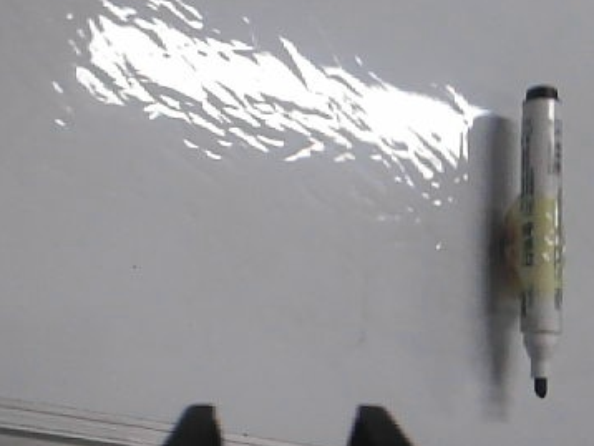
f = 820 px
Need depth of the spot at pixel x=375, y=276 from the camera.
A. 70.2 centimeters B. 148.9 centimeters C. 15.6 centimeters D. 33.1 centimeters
D

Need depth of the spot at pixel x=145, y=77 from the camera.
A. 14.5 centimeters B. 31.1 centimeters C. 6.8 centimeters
B

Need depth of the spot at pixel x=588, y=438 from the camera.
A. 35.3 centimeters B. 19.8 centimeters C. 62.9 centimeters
A

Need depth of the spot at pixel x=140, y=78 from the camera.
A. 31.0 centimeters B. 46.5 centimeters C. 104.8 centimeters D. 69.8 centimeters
A

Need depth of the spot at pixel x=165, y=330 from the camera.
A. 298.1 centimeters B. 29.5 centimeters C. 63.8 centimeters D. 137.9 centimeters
B

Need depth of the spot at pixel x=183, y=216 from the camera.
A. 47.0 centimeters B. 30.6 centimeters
B

